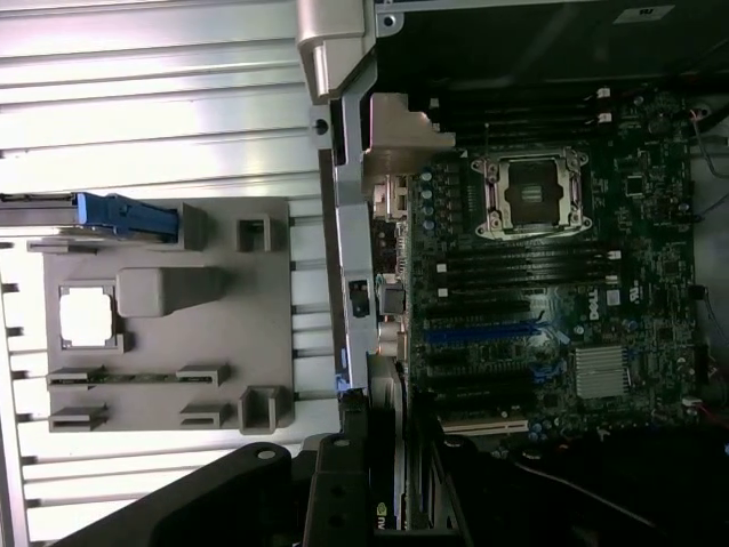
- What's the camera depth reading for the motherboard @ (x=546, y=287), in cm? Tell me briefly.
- 38.9 cm, roughly.
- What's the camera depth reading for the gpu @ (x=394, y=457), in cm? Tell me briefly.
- 13.5 cm, roughly.
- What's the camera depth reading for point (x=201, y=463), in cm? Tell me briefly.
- 40.8 cm, roughly.
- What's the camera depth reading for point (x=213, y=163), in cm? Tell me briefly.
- 40.2 cm, roughly.
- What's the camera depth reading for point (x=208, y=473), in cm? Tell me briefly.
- 9.2 cm, roughly.
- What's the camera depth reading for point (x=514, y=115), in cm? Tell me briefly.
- 38.3 cm, roughly.
